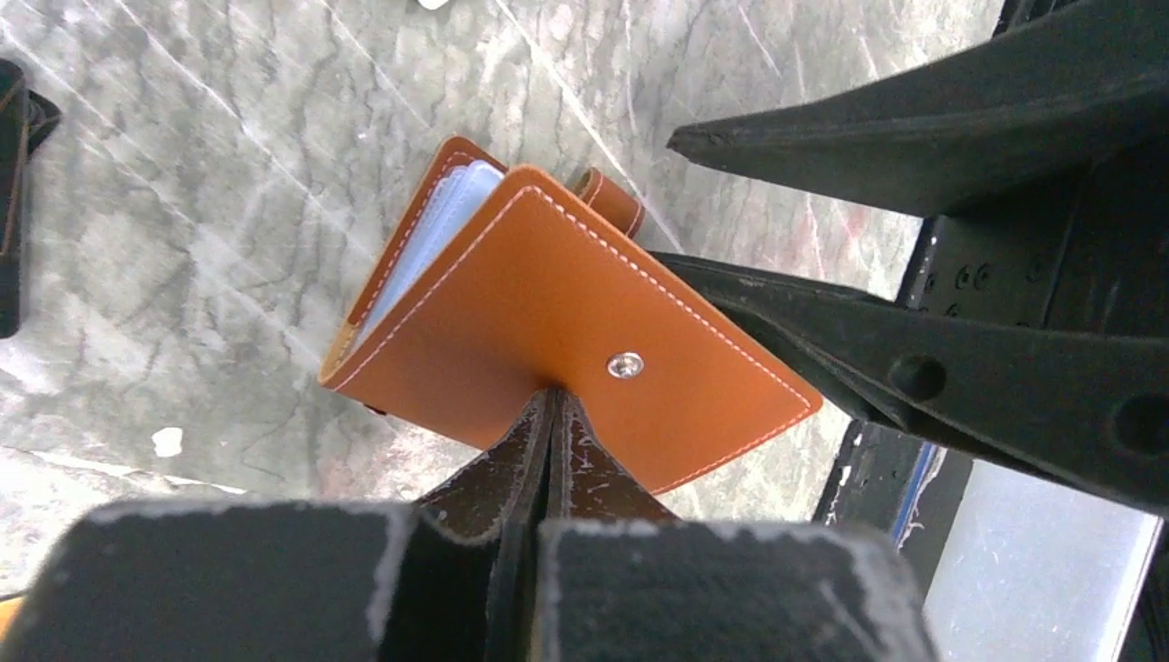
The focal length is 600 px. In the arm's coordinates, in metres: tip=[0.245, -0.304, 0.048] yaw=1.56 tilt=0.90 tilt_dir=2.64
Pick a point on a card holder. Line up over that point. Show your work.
Card holder: pixel (542, 306)
Spot straight below the gripper: (500, 377)
Gap right in the picture ≈ -0.012 m, after correcting for the viewing angle (in raw pixels, the point is right of the landing spot)
Gap up in the picture ≈ 0.026 m
Picture right, in the arm's axes = (cos(yaw), sin(yaw)) = (cos(1.56), sin(1.56)) = (0.011, 1.000)
Picture up, in the arm's axes = (-sin(yaw), cos(yaw)) = (-1.000, 0.011)
Move = gap right · picture right + gap up · picture up = -0.012 · (0.011, 1.000) + 0.026 · (-1.000, 0.011) = (-0.026, -0.012) m
Target = tip + move = (0.245, -0.304) + (-0.026, -0.012) = (0.219, -0.316) m
Length of the move = √((-0.026)² + (-0.012)²) = 0.029 m
Lined up before moving (within 0.02 m)? 0.029 ≥ 0.02, so no
